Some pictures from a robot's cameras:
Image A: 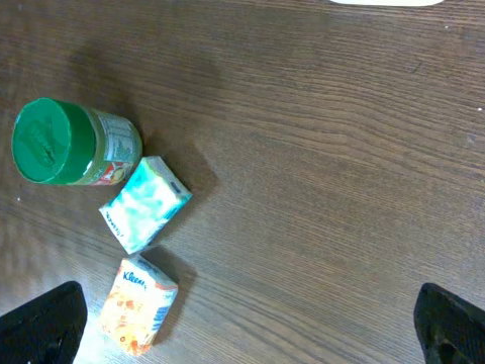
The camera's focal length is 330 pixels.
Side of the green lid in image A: left.
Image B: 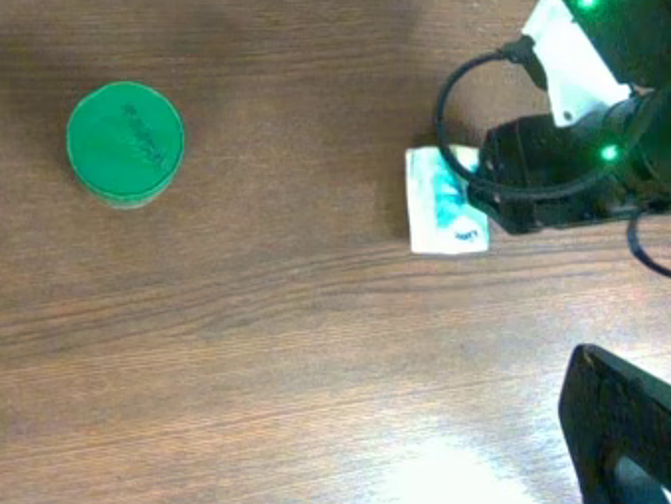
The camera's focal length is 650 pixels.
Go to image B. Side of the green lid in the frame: left.
